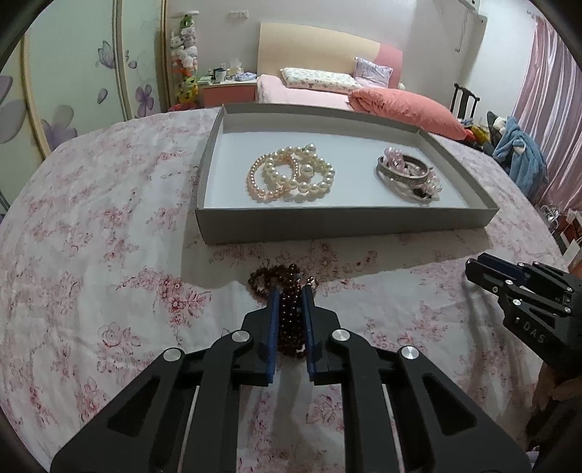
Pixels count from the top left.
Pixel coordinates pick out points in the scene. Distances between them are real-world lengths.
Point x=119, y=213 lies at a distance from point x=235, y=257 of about 12.5 centimeters.
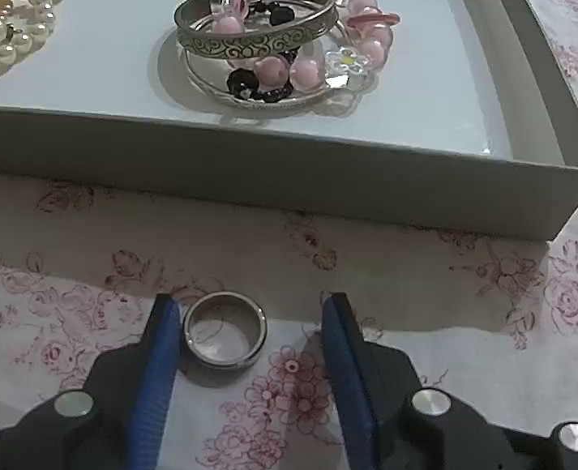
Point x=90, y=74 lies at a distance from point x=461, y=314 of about 16.4 centimeters.
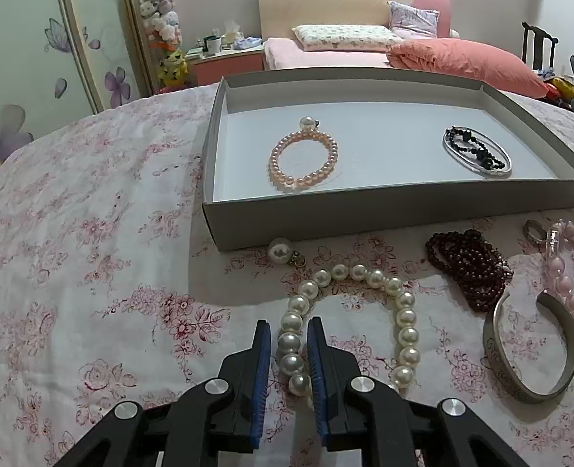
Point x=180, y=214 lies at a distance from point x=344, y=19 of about 222.4 centimeters.
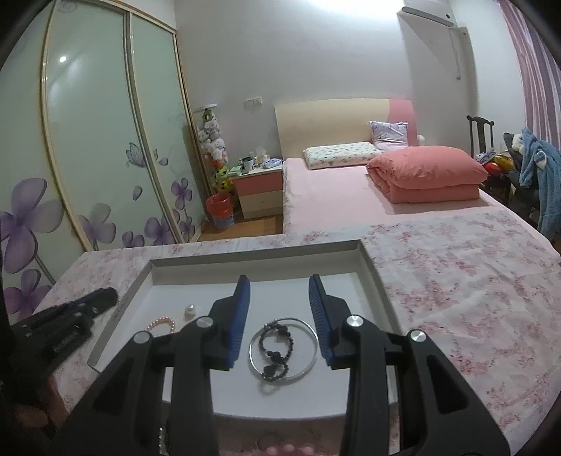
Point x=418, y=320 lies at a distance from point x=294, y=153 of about 205.6 centimeters.
